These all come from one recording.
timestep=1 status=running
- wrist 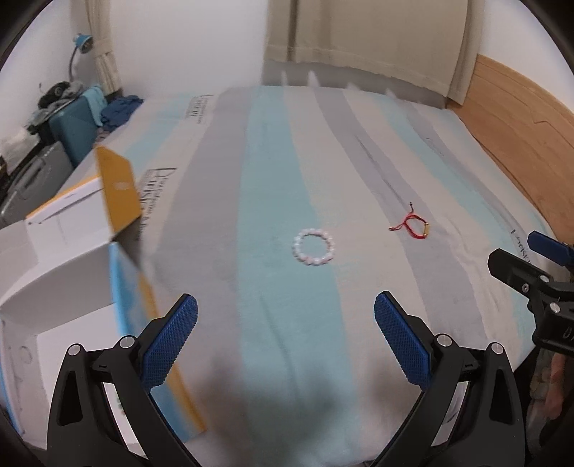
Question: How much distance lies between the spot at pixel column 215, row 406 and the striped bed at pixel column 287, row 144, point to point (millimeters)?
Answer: 631

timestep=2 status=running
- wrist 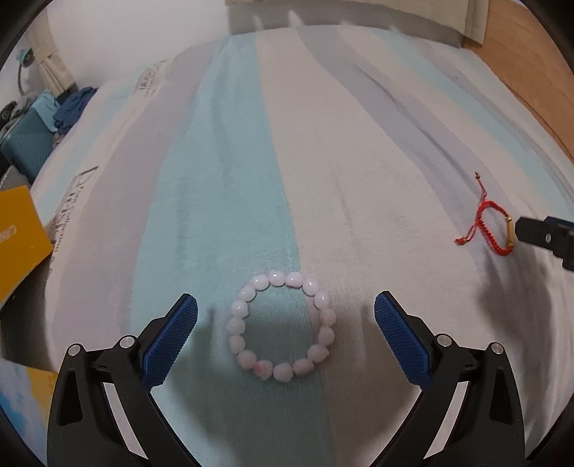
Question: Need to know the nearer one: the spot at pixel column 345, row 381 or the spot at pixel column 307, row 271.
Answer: spot at pixel column 345, row 381

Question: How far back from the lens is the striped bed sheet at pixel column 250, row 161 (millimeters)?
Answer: 224

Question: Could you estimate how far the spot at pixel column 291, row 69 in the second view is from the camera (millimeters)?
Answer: 377

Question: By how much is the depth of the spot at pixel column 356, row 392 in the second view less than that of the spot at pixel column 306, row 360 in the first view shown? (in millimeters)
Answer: 143

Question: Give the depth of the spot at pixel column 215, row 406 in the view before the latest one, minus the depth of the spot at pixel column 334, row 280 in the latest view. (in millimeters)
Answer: 53

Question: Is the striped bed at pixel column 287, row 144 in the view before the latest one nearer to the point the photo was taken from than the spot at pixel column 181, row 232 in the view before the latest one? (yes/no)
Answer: no

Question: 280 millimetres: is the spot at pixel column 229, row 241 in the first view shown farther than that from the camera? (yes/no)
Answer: yes

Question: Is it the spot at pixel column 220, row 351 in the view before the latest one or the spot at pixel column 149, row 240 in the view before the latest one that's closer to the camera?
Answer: spot at pixel column 220, row 351 in the view before the latest one

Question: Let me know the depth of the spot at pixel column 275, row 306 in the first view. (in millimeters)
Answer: 295

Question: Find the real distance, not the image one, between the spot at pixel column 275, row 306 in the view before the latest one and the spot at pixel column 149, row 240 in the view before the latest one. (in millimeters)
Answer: 259

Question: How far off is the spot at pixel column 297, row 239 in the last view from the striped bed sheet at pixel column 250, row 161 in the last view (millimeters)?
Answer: 109

